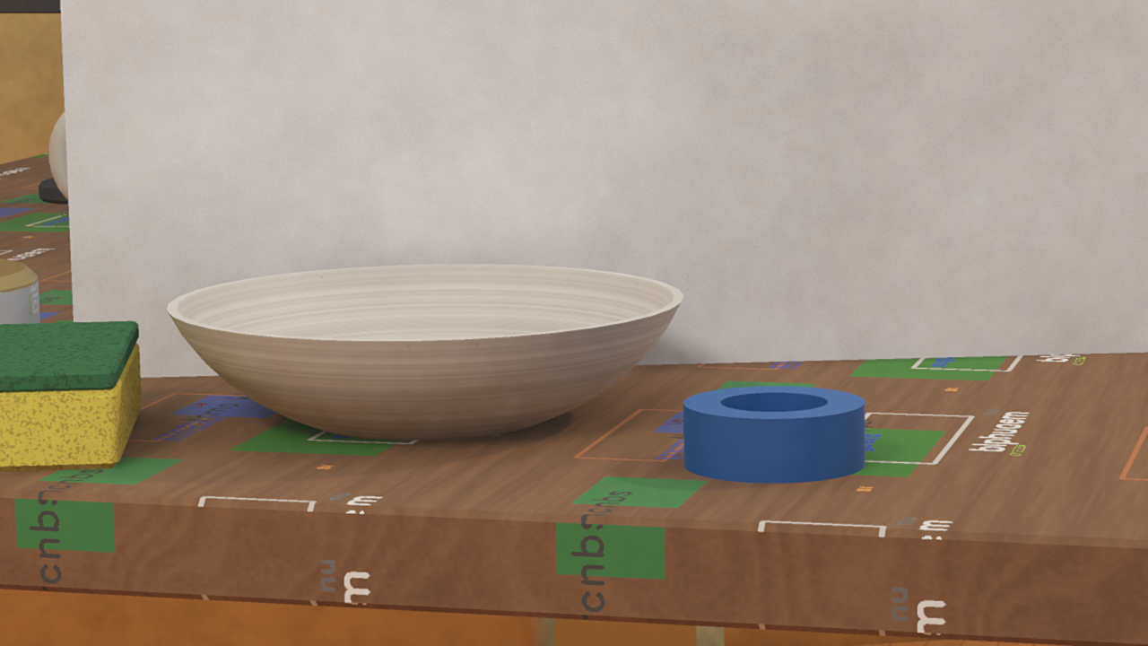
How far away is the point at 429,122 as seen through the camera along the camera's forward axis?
1.102m

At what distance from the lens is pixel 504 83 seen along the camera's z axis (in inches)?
43.34

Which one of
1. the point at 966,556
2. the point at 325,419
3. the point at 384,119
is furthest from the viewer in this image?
the point at 384,119

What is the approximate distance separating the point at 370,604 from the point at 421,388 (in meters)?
0.082

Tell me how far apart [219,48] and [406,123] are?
2.75 inches

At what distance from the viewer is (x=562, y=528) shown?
2.877 feet

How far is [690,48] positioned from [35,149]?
262.5 centimetres

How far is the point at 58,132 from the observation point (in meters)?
1.439

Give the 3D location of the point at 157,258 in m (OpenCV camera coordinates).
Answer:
(-0.146, -0.022, 1.104)

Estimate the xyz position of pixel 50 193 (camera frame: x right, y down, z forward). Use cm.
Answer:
(-27.2, -6.7, 163.7)

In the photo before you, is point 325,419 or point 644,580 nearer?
point 644,580

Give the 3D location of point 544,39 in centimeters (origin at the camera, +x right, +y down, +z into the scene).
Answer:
(-1.0, -9.9, 109.9)

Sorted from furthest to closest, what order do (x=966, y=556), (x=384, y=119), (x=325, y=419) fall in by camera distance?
(x=384, y=119)
(x=325, y=419)
(x=966, y=556)

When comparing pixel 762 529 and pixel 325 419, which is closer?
pixel 762 529

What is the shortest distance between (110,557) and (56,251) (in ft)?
1.815

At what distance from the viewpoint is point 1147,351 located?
112.8 cm

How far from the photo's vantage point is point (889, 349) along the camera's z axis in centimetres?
112.3

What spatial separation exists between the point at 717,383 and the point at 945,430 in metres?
0.113

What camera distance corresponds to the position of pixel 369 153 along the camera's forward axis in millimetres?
1102

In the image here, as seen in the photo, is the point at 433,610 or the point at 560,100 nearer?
the point at 433,610

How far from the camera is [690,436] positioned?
93.0 centimetres

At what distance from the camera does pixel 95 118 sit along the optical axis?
1095 millimetres
